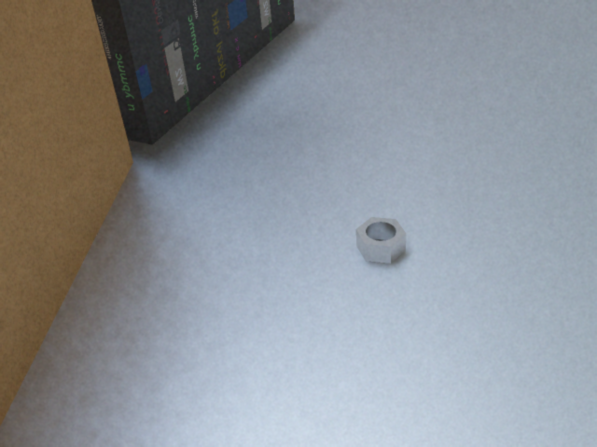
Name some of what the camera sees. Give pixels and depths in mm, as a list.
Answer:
- nut (381, 232): 203 mm

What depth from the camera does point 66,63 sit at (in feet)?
0.64

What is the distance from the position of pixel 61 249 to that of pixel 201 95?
111 millimetres

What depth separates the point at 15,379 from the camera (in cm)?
16.6

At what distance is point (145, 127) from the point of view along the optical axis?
0.827 feet

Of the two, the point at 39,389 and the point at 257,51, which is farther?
the point at 257,51

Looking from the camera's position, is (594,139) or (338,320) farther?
(594,139)

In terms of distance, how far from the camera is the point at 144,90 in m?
0.24

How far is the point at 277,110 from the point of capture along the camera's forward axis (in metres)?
0.27

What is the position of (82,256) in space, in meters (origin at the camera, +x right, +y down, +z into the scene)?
(-0.066, 0.010, 0.205)

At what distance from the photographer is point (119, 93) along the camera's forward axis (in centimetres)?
24.7

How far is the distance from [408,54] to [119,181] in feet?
0.48

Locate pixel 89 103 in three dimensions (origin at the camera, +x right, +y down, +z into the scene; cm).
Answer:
(-6.5, -3.7, 21.0)

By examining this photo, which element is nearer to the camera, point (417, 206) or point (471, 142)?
point (417, 206)

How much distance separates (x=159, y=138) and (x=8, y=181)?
100mm

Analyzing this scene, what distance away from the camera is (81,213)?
0.20 metres

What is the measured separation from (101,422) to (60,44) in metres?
0.10

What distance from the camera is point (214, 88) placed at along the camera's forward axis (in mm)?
288
